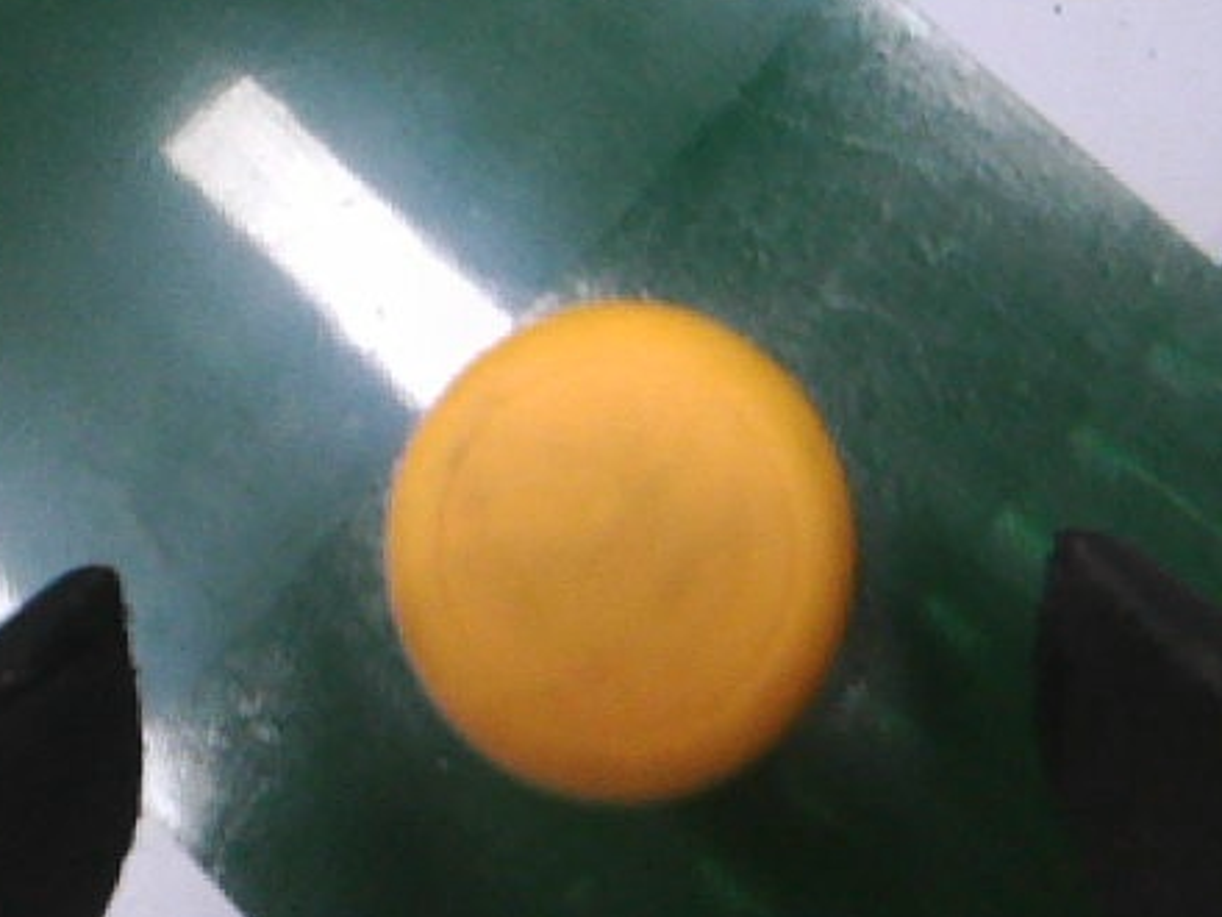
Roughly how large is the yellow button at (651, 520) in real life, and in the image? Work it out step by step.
Physical size: about 4.4 cm
Endpoints: (461, 733), (784, 373)
Apparent size = sqrt((784 - 461)^2 + (733 - 373)^2) = 484 px
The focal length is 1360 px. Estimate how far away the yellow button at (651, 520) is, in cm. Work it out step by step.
Distance from the camera = focal length * physical size / apparent size = 1360 * 4.4 / 484 = 12.4 cm
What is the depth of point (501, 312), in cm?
18.5
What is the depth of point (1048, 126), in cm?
18.4
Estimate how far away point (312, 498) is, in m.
0.181
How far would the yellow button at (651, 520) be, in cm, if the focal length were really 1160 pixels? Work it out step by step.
Distance from the camera = focal length * physical size / apparent size = 1160 * 4.4 / 484 = 10.5 cm
